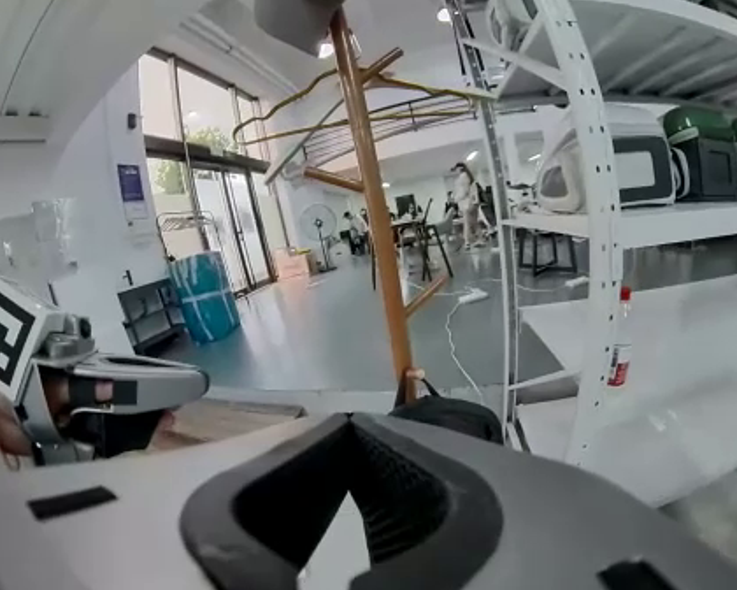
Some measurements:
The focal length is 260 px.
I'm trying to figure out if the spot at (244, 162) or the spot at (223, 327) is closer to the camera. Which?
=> spot at (223, 327)
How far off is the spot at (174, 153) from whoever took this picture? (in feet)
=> 10.1
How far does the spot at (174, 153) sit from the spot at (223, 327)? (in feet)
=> 9.3
